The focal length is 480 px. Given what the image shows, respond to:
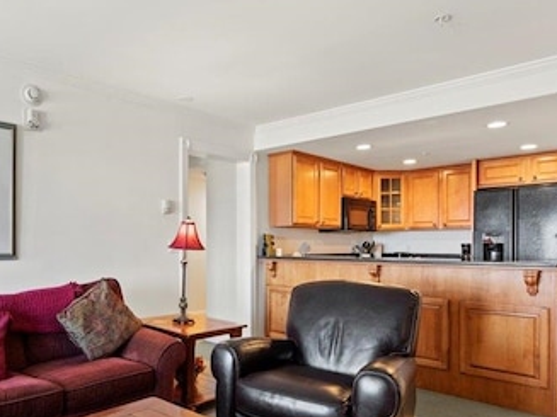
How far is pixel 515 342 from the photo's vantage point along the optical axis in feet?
11.6

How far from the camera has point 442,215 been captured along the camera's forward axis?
6158 mm

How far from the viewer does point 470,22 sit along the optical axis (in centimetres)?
288

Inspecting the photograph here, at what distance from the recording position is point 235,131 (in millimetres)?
4847

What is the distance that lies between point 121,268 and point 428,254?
4.24 meters

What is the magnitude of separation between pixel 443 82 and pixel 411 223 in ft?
9.36

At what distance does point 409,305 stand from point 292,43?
1.68 meters

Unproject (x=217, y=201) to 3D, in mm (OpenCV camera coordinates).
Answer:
(-687, -60, 5205)

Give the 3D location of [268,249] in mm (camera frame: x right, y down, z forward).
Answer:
(-131, 443, 5063)

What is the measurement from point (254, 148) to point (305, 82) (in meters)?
1.39

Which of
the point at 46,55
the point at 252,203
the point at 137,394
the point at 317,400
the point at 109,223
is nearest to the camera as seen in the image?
the point at 317,400

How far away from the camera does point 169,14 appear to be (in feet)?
8.61

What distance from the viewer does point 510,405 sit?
138 inches

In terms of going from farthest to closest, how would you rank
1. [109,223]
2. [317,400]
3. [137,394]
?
[109,223]
[137,394]
[317,400]

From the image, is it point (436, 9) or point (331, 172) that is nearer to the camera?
point (436, 9)

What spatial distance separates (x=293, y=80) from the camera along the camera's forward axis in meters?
3.71

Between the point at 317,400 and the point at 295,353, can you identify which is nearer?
the point at 317,400

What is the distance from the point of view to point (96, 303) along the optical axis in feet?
9.33

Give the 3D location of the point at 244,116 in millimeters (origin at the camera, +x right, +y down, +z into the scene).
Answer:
(-350, -847, 4655)

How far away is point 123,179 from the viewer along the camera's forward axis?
3.75 metres

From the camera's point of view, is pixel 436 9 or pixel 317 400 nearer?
pixel 317 400

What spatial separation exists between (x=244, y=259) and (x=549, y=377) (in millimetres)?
2735

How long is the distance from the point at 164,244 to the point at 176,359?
4.81 feet
